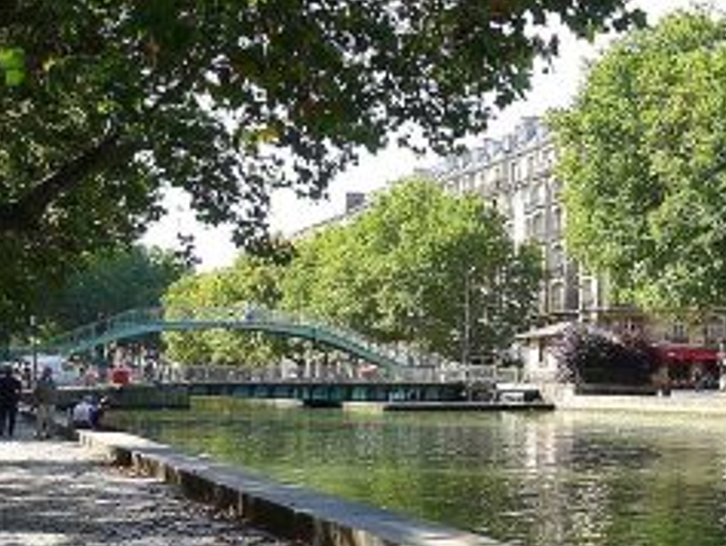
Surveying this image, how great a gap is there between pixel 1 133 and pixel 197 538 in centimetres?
799

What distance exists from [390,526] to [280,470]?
17197mm

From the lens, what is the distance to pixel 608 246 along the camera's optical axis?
67.3 m

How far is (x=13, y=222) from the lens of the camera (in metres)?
18.0

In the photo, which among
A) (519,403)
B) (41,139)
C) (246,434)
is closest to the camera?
(41,139)

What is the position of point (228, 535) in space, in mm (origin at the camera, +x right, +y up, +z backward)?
(-1213, -2392, -14829)

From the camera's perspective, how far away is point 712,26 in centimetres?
7110

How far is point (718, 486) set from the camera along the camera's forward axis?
77.4ft

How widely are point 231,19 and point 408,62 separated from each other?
16.1 feet

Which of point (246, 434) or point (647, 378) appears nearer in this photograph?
point (246, 434)

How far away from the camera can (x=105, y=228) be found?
26.5 meters

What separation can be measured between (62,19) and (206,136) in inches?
139

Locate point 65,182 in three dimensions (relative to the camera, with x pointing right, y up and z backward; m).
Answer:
(-3.22, 0.99, -18.02)

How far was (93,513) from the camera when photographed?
17661 millimetres

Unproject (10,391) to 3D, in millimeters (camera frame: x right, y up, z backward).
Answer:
(-8663, -2930, -41066)

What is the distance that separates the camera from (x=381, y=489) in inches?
974

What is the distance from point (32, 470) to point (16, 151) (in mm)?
7850

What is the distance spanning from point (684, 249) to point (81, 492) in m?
42.6

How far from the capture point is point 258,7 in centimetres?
1130

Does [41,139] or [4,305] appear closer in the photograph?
[41,139]

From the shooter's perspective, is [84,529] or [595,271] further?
[595,271]

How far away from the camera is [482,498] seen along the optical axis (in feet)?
73.7

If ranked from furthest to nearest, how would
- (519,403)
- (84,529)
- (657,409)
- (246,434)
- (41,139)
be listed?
(519,403), (657,409), (246,434), (41,139), (84,529)
